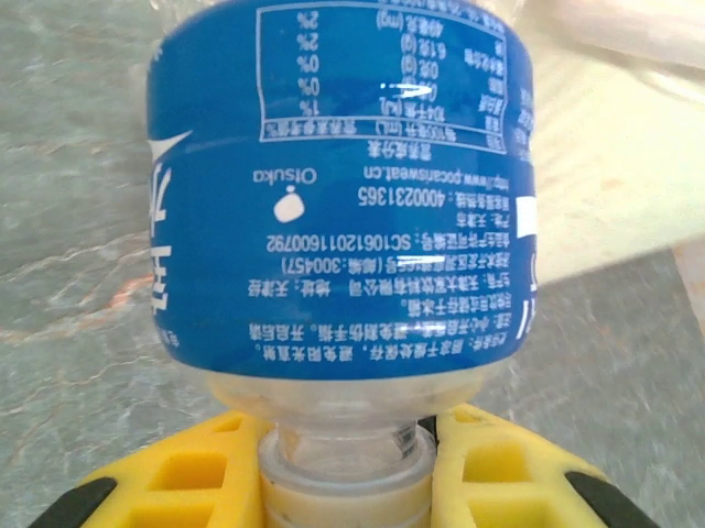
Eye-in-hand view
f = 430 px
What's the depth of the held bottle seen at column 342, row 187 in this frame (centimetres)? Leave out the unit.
5.4
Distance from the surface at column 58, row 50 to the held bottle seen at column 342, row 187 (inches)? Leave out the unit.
12.6
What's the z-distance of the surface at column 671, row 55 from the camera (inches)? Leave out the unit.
7.0
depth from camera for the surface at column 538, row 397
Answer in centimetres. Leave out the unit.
36.7
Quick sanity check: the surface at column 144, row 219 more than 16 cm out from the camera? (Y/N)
Y.
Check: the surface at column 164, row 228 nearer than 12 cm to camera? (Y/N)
Y.
